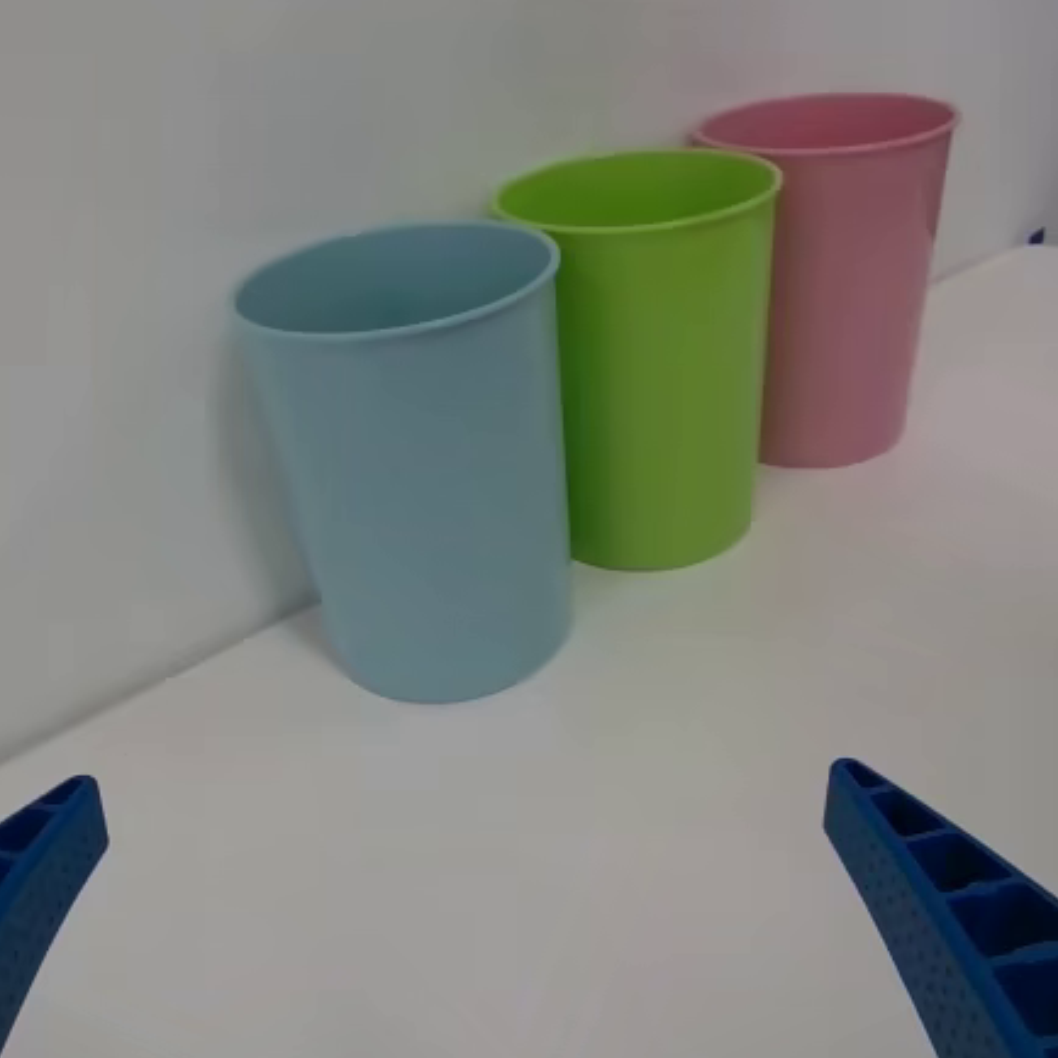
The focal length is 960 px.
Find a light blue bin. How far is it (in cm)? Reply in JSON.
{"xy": [415, 420], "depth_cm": 43.9}
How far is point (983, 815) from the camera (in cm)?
43.4
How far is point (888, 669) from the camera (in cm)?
51.8
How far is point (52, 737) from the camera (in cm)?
56.0
